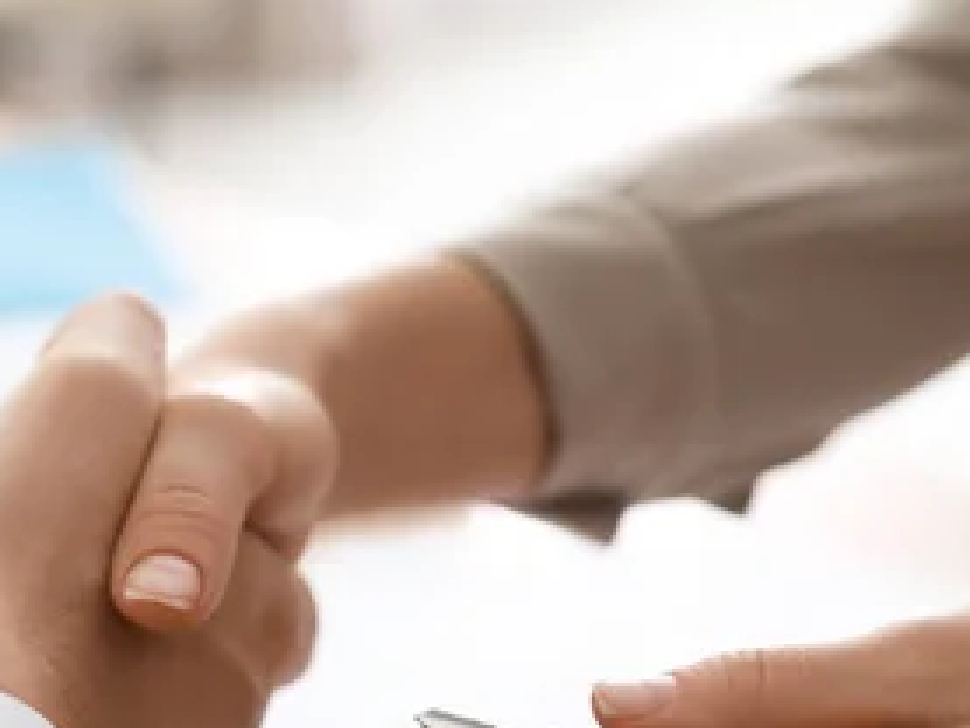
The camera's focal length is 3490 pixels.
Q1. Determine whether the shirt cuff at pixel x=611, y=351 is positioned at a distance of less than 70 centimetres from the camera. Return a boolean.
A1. false

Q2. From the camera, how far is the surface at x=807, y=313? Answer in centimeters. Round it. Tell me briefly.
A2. Depth: 107 centimetres.

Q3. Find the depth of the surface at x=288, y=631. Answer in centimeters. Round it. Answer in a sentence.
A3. It's 93 centimetres away.

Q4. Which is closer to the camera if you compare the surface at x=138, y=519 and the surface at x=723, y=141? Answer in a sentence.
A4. I'd say the surface at x=138, y=519.

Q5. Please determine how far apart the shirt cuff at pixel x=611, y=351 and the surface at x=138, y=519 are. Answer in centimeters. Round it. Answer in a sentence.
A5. I get 22 centimetres.

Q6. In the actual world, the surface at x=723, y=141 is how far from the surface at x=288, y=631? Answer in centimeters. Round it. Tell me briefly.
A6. 24 centimetres

